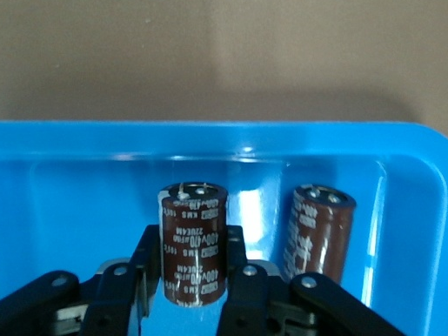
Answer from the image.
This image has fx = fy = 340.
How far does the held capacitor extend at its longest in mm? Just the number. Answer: 50
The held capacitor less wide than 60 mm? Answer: yes
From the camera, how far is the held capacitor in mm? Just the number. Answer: 134
